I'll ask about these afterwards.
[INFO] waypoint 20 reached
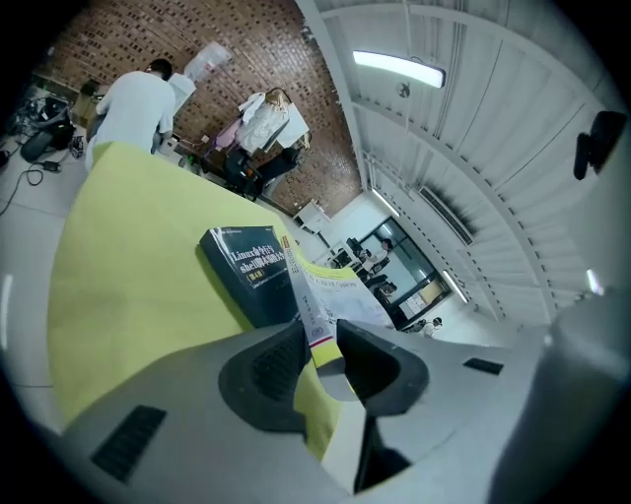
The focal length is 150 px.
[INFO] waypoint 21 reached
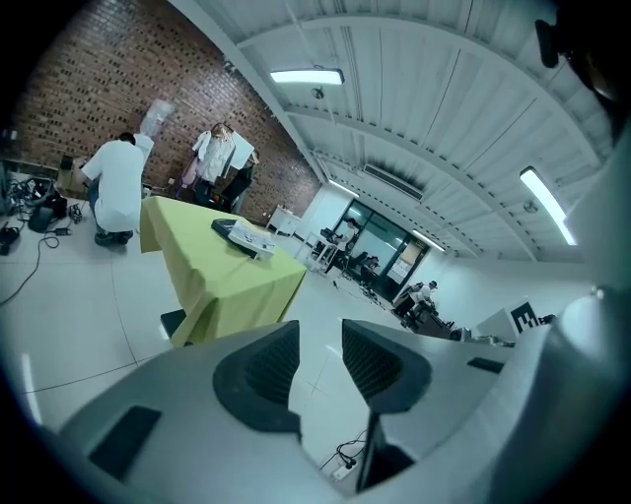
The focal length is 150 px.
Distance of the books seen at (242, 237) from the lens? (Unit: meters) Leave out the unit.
0.5
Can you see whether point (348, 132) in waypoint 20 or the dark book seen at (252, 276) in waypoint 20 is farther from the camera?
point (348, 132) in waypoint 20
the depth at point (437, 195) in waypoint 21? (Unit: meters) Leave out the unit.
2.7
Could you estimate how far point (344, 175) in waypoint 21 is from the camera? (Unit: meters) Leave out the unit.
4.8
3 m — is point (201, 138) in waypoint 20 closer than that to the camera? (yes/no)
Yes.
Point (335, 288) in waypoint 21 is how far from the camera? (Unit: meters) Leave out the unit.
3.3
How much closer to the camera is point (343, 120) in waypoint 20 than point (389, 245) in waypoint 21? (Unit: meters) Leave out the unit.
2.4
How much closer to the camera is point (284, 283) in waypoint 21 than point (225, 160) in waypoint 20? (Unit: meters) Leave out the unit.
0.9
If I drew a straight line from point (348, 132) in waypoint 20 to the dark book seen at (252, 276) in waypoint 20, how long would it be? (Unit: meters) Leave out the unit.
3.9
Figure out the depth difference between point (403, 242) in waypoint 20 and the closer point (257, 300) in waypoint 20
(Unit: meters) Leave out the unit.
4.7
